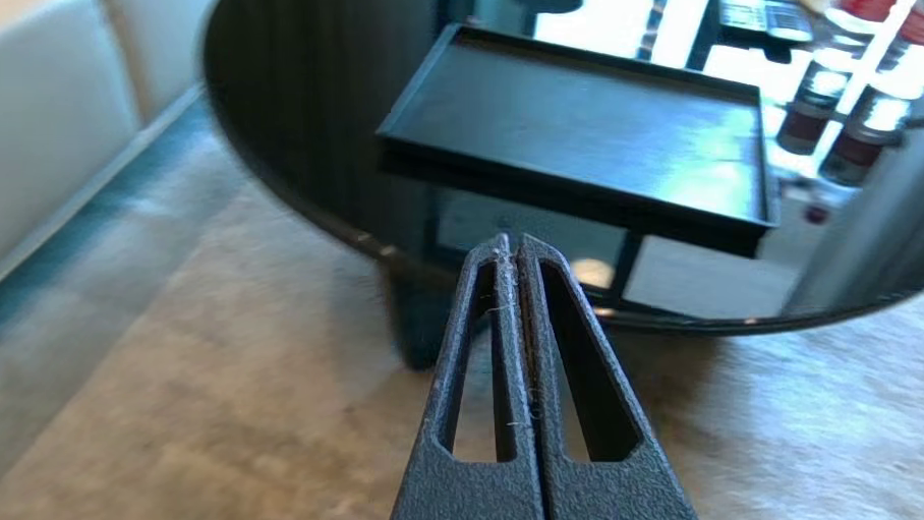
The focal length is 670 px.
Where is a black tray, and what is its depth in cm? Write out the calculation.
Position in the image: (602, 137)
Endpoints: (403, 92), (771, 175)
Span in pixels = √((771 − 403)² + (175 − 92)²) = 377 px
True span ≈ 36.6 cm
Depth = focal length × true span ÷ span in pixels = 670 × 36.6 ÷ 377 = 65.0 cm
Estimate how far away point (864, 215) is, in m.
0.60
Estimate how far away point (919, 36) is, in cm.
69.6
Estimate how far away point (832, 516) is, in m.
0.87
